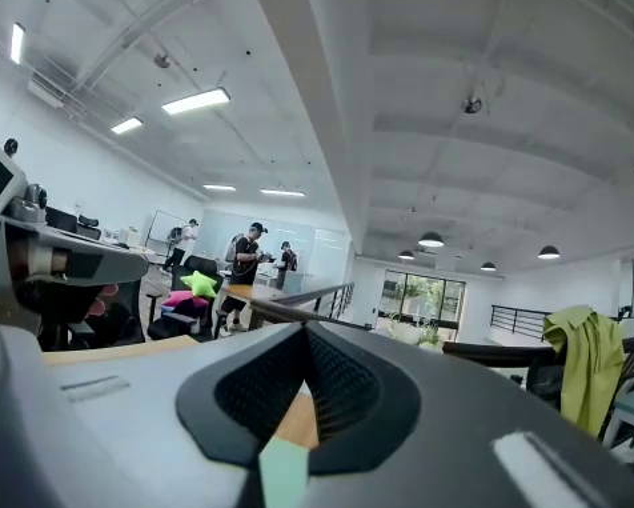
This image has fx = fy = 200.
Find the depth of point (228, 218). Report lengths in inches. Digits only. 223.7
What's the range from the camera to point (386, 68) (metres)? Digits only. 1.742
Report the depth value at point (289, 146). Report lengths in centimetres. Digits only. 389.2
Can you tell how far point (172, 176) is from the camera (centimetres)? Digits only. 480.1
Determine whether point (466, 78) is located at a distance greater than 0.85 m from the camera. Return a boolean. True
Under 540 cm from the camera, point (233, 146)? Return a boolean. True
